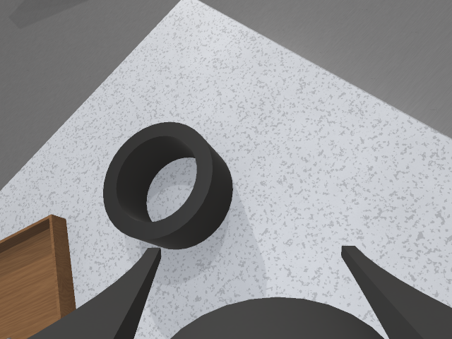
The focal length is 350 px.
Q: How big is the gap between the gripper tips and the roll of tape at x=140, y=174 (cm)?
A: about 19.3 centimeters
Q: which way to nudge the arm for point x=148, y=229, left or right
A: left
Q: How far must the fingertips go to be at point x=244, y=220 (cm)?
A: about 13.5 centimeters
Q: Please report the distance between the fingertips and point x=241, y=217. Report lengths in cm.
A: about 13.6 centimeters
Q: In the direction the gripper is pointing, how far off is point x=148, y=229 (cm)?
A: about 10.3 centimeters
